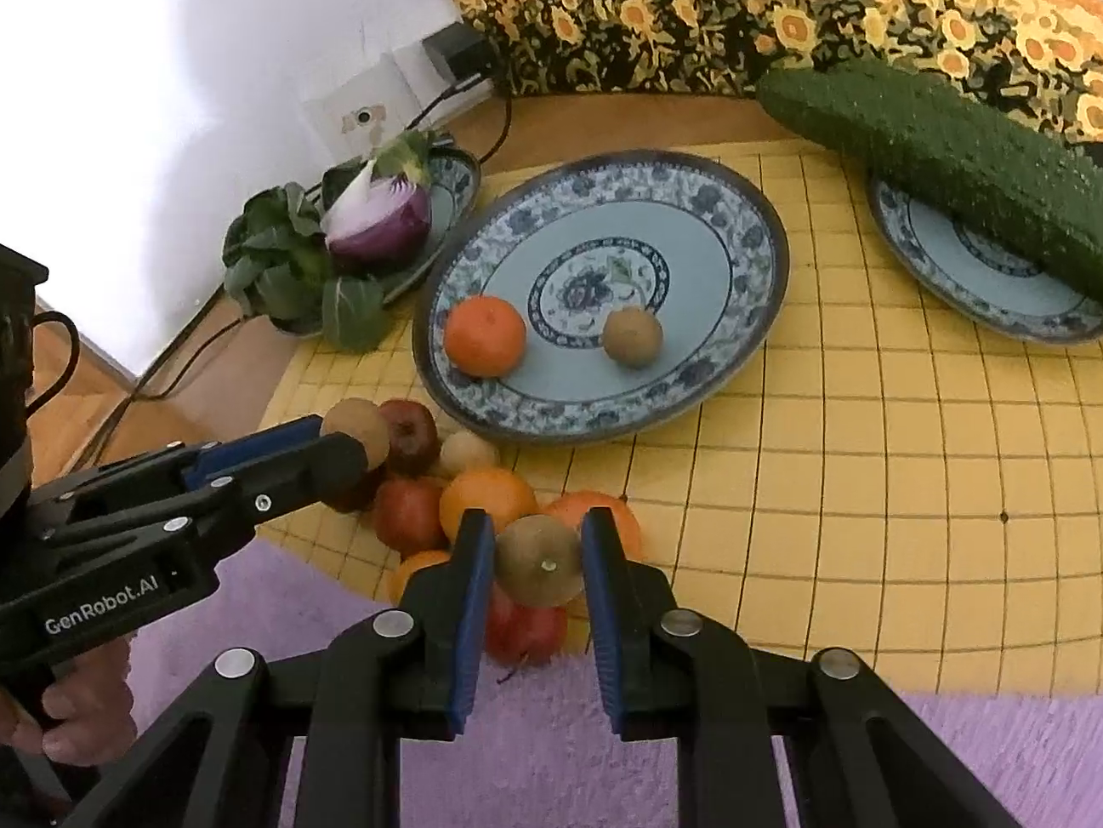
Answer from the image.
Which is nearest the camera out of the yellow grid mat @ <879, 464> and the brown kiwi @ <631, 337>?
=> yellow grid mat
How about the brown kiwi @ <631, 337>, does it exceed 6 cm across? Answer yes or no.
=> no
In three-dimensional space, how far apart are the purple towel @ <539, 754> and the brown kiwi @ <631, 337>? (in centimetres) No need to be exact.
=> 15
which one is more distant the cut red onion @ <382, 213> or the purple towel @ <539, 754>
=> cut red onion
